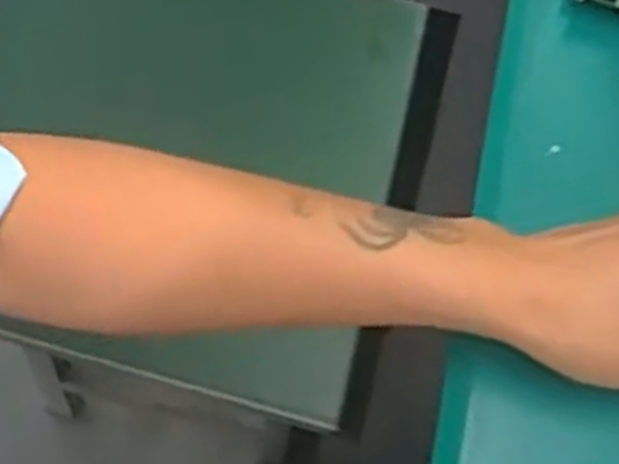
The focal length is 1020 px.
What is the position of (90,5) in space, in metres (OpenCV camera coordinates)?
(-0.189, -0.194, 0.854)

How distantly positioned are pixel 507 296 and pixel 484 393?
0.183 ft

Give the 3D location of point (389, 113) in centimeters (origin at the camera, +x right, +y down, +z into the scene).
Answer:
(6.7, -10.0, 85.4)

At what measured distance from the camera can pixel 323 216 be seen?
426 millimetres

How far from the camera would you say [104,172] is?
1.359 feet

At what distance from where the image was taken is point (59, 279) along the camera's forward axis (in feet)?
1.374

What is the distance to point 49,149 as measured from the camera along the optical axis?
0.418 metres

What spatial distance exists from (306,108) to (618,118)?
1.111 ft

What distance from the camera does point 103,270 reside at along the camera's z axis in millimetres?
417

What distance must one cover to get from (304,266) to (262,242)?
0.020 meters

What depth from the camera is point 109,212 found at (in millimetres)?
410

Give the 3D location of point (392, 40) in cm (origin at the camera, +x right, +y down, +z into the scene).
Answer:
(7.1, -16.5, 86.5)

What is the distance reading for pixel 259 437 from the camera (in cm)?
118.5

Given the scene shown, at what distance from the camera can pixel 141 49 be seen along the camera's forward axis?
85.5 cm

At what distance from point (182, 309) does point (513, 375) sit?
151mm

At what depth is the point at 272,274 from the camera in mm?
419
